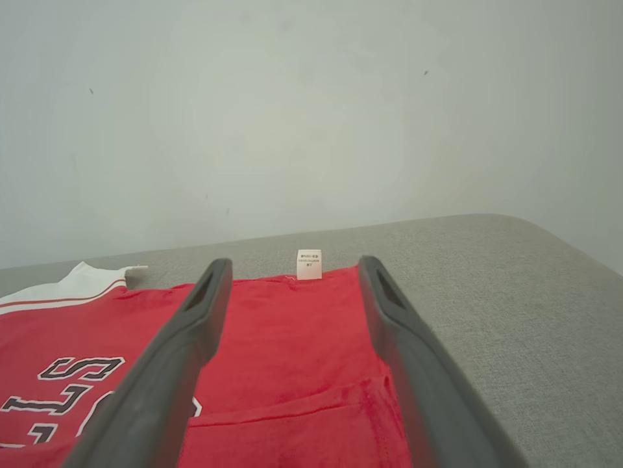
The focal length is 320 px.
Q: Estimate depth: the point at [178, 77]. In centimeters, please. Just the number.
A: 54.3
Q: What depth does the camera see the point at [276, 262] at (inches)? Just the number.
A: 15.3
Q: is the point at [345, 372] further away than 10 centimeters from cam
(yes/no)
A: yes
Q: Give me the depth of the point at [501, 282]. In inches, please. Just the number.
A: 12.1
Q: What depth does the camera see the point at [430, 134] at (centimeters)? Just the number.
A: 58.3
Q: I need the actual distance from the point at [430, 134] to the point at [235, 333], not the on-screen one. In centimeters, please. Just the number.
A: 49.7
